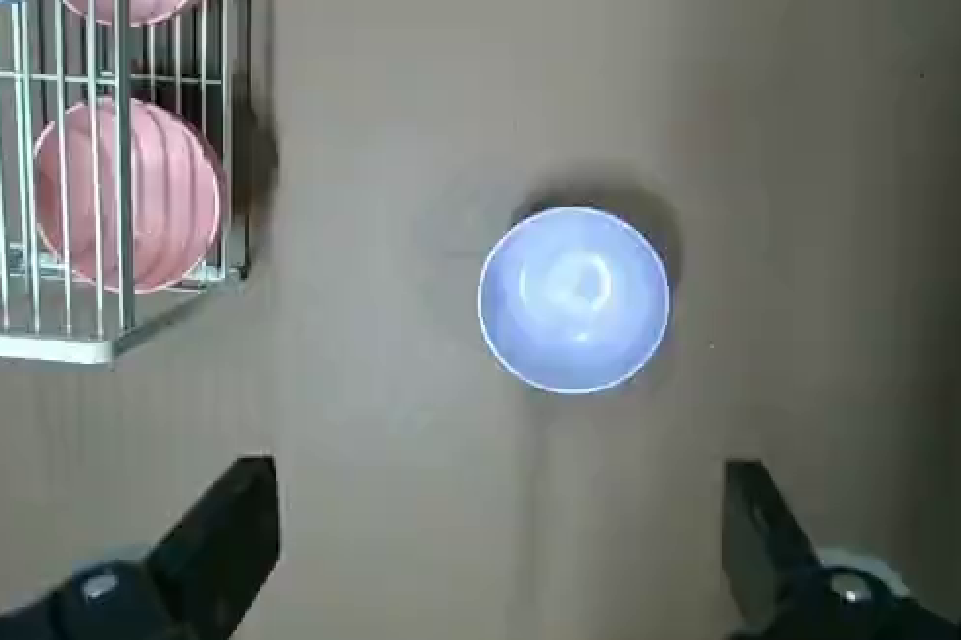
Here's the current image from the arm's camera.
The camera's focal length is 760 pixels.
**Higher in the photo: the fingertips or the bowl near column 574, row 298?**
The bowl near column 574, row 298

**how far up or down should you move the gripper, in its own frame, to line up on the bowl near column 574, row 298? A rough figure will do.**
6 cm down

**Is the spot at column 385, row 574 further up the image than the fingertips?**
No

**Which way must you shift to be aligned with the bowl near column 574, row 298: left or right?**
Right

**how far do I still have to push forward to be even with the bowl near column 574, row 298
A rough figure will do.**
Around 42 cm

